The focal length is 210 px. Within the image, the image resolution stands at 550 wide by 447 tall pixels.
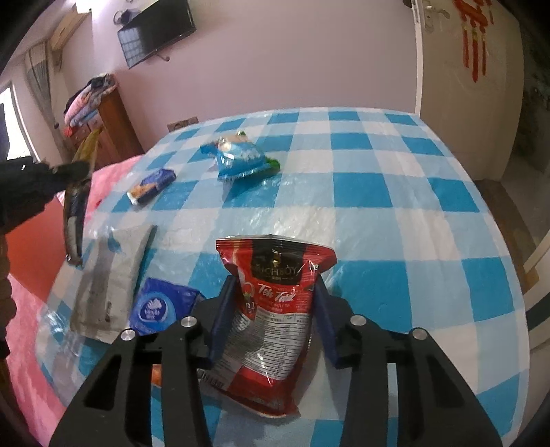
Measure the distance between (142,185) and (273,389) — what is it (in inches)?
12.14

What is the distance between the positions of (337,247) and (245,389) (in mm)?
119

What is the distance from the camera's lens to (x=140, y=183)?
274 mm

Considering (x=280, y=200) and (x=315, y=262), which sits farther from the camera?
(x=280, y=200)

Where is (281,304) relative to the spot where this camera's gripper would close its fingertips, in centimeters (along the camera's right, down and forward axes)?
(0.1, 0.2, -2.7)

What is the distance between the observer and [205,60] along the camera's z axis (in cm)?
105.4

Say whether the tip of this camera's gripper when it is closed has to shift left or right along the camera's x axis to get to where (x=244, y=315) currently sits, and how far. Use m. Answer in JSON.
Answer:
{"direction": "left", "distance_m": 0.018}

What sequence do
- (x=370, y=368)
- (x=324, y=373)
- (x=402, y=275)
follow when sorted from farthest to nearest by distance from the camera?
(x=402, y=275)
(x=324, y=373)
(x=370, y=368)

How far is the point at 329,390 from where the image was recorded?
93 millimetres

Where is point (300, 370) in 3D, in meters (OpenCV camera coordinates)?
(0.014, 0.085, 0.104)

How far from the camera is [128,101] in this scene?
135.2cm

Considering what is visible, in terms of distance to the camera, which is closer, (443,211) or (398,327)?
(398,327)

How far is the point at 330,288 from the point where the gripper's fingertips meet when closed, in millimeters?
37

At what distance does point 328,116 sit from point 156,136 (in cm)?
190.3

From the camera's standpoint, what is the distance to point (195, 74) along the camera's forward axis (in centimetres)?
114.9

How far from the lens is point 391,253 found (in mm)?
145

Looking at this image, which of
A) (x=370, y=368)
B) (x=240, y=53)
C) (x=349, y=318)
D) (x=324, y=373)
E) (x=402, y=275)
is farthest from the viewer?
(x=240, y=53)

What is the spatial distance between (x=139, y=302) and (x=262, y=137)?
0.288m

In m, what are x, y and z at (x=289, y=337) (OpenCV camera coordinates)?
(0.006, 0.054, 0.094)

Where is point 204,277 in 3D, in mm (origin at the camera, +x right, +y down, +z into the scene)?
(-59, 40, 161)

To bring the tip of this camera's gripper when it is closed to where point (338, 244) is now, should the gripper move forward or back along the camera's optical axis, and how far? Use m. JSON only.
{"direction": "forward", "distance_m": 0.031}

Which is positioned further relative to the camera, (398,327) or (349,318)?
(398,327)

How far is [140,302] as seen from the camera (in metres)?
0.123

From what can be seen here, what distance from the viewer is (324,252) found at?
4.47 inches

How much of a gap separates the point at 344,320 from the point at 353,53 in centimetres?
138.2

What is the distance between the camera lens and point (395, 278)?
0.131m
